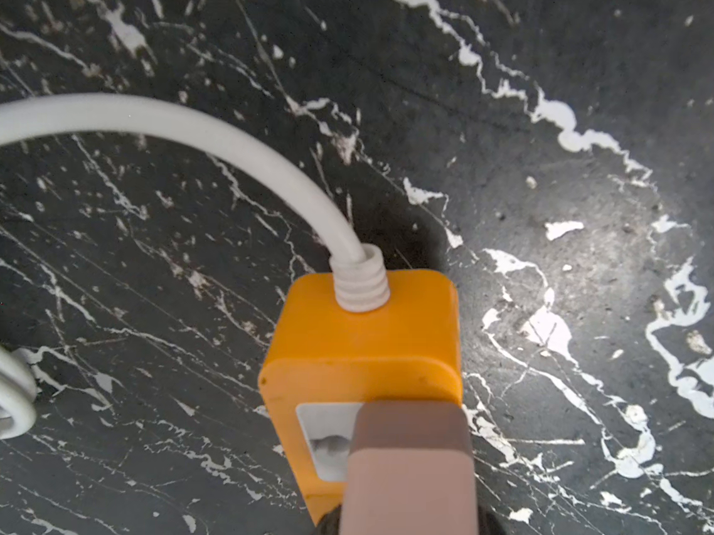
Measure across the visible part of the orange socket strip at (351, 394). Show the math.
Physical span ~ 4.7 cm
Edges: (263, 400), (461, 388)
Span in pixels = sqrt((461 - 263)**2 + (400 - 388)**2) = 198 px
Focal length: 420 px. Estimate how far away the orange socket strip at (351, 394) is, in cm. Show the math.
Depth = focal length * physical span / span in pixels = 420 * 4.7 / 198 = 10.0 cm
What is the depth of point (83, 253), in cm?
13.8
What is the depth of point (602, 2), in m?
0.097
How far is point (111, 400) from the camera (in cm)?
17.2
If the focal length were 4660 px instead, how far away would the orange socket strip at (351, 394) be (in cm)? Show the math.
Depth = focal length * physical span / span in pixels = 4660 * 4.7 / 198 = 110.6 cm
